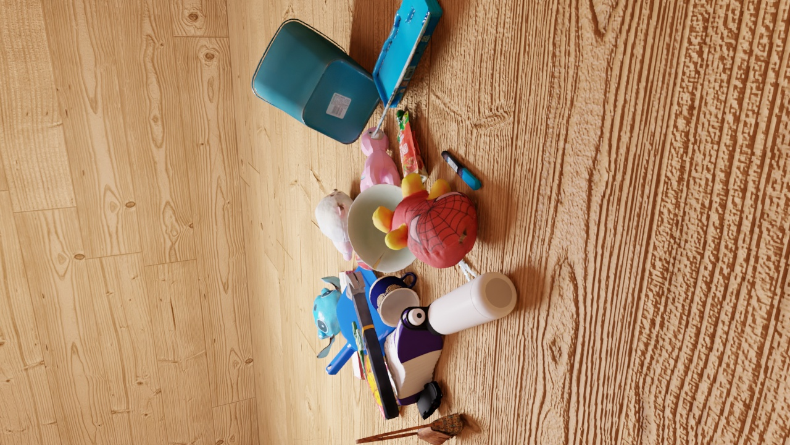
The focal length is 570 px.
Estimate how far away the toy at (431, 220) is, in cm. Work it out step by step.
Edges: (378, 207), (457, 263)
True size across the line of sight ~ 16.1 cm
Size in the image = sqrt((457 - 378)**2 + (263 - 207)**2) = 97 px
Depth = focal length * true size / size in the image = 570 * 16.1 / 97 = 94.6 cm
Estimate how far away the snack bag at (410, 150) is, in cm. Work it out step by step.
Edges: (401, 110), (424, 182)
True size across the line of sight ~ 14.2 cm
Size in the image = sqrt((424 - 401)**2 + (182 - 110)**2) = 76 px
Depth = focal length * true size / size in the image = 570 * 14.2 / 76 = 106.5 cm
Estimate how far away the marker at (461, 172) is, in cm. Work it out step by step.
Edges: (442, 151), (480, 188)
True size across the line of sight ~ 8.6 cm
Size in the image = sqrt((480 - 442)**2 + (188 - 151)**2) = 53 px
Depth = focal length * true size / size in the image = 570 * 8.6 / 53 = 92.5 cm
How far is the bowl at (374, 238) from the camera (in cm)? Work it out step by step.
Edges: (382, 184), (382, 272)
True size across the line of sight ~ 17.5 cm
Size in the image = 272 - 184 = 88 px
Depth = focal length * true size / size in the image = 570 * 17.5 / 88 = 113.4 cm
